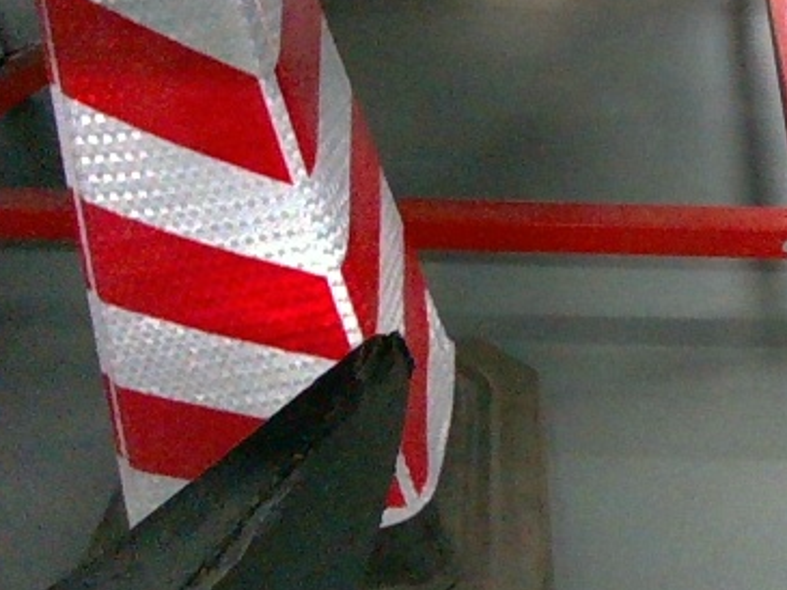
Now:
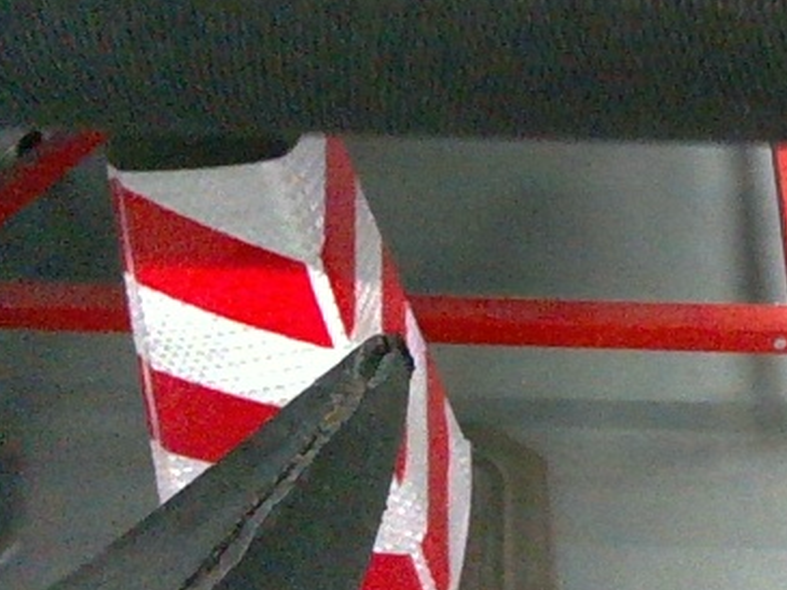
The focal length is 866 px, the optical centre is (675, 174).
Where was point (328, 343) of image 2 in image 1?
[287, 177]
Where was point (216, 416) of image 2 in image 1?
[160, 259]
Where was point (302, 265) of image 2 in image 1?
[254, 79]
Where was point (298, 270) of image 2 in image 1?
[249, 84]
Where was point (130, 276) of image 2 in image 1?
[57, 87]
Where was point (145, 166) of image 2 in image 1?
out of view
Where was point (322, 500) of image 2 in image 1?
on the gripper
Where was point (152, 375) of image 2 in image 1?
[85, 208]
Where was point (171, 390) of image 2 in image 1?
[108, 226]
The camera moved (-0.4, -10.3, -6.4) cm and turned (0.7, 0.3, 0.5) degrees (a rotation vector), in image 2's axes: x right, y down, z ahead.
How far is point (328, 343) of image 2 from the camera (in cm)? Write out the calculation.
Same point in image 1: (287, 177)
Lens distortion: small
Without the rotation = (287, 177) rotated by (-0.7, -0.3, -0.5) degrees = (282, 191)
Shift in y = 191 − 343 = -152 px
Pixels from centre = 191 − 174 = 17 px
Depth = (focal length × move down − pixels from centre × move ahead) ÷ shift = (866 × (-10.3) − 17 × (-6.4)) ÷ (-152) = (-8919.8 − (-108.8)) ÷ (-152) = -8811 ÷ (-152) = 58.0 cm
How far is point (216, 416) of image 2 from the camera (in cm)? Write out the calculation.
Same point in image 1: (160, 259)
Lens distortion: small
Without the rotation = (160, 259) rotated by (-0.7, -0.3, -0.5) degrees = (154, 275)
Shift in y = 275 − 416 = -141 px
Pixels from centre = 275 − 174 = 101 px
Depth = (focal length × move down − pixels from centre × move ahead) ÷ shift = (866 × (-10.3) − 101 × (-6.4)) ÷ (-141) = (-8919.8 − (-646.4)) ÷ (-141) = -8273.4 ÷ (-141) = 58.7 cm
